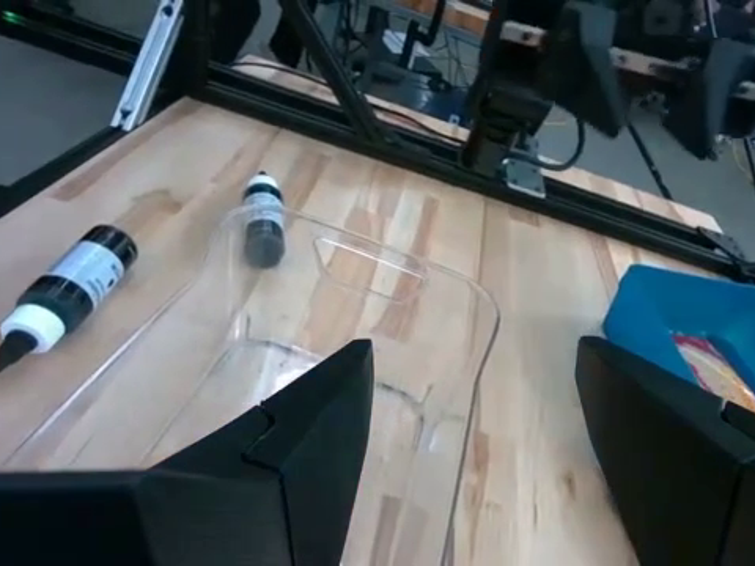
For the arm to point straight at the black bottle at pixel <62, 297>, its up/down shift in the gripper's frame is 2.4 inches down.
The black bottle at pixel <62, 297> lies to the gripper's left.
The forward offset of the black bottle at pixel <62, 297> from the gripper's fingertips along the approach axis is 7.2 inches.
